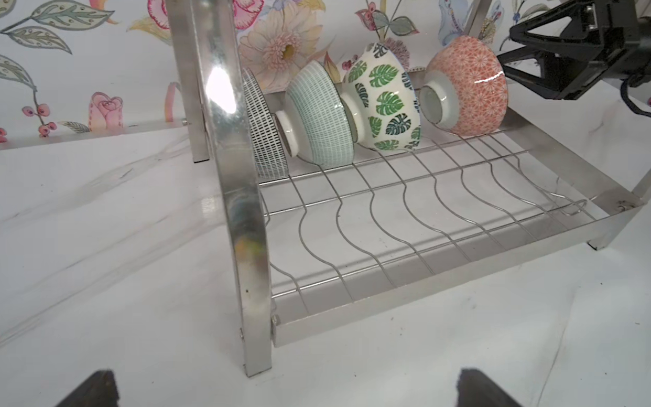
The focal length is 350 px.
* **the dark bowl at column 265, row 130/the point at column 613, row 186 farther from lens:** the point at column 613, row 186
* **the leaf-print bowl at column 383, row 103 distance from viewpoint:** 14.3 inches
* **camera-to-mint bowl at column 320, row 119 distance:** 13.5 inches
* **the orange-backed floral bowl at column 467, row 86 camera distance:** 16.1 inches
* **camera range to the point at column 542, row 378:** 12.2 inches
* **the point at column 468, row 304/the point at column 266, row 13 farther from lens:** the point at column 266, row 13
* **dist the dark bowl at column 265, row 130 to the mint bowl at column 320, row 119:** 2.3 inches
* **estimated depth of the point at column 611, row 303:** 14.5 inches
